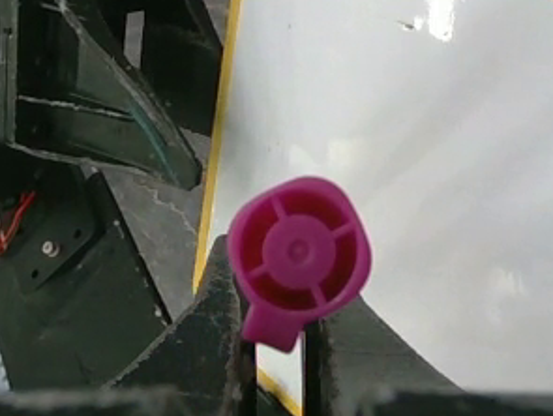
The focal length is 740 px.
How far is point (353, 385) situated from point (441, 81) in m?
0.17

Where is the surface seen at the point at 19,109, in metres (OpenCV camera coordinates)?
(-0.105, -0.041, 0.301)

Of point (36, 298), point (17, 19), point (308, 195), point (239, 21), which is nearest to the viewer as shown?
point (308, 195)

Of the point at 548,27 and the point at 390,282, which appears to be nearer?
the point at 548,27

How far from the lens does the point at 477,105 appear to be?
0.23 meters

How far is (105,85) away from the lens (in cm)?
29.4

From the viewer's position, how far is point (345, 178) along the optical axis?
0.920 feet

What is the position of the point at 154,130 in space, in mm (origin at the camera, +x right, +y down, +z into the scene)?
(-49, -31, 293)

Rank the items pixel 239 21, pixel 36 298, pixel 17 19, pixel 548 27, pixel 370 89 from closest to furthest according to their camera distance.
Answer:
pixel 548 27 < pixel 370 89 < pixel 17 19 < pixel 239 21 < pixel 36 298

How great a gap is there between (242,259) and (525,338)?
16.2 centimetres

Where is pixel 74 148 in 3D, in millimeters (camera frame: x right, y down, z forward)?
(-86, -25, 311)

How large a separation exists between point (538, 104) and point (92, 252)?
327 mm

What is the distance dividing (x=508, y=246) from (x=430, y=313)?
0.142 ft

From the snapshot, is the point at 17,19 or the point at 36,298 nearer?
the point at 17,19

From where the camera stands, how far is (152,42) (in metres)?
0.35

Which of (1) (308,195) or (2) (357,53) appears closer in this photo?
(1) (308,195)

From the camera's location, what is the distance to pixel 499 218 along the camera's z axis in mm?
231

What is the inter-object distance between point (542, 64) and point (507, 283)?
0.07 metres

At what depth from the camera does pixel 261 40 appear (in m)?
0.30

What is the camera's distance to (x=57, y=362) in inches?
17.74

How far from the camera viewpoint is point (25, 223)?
50.0 cm

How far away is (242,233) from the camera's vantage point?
3.77 inches

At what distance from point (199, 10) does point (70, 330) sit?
21.9 cm
